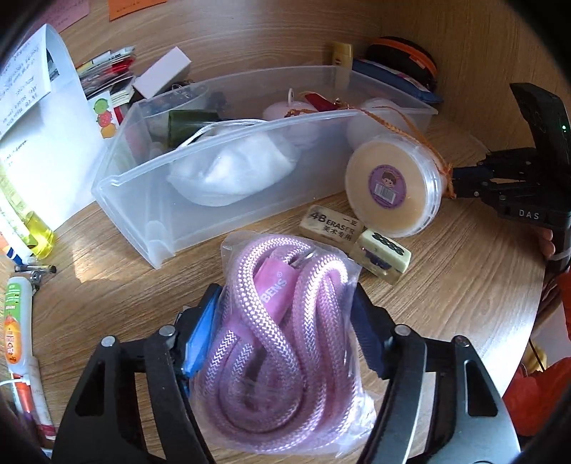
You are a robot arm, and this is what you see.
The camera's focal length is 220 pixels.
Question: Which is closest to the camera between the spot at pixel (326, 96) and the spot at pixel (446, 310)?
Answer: the spot at pixel (446, 310)

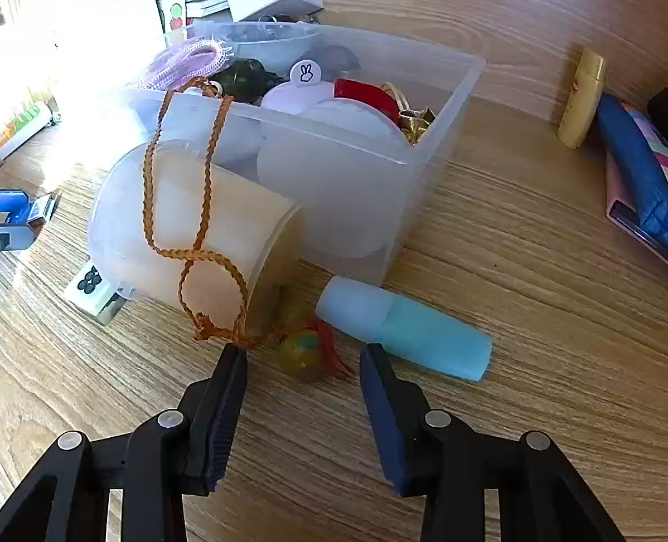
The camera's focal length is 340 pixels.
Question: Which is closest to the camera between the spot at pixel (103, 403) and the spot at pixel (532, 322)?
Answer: the spot at pixel (103, 403)

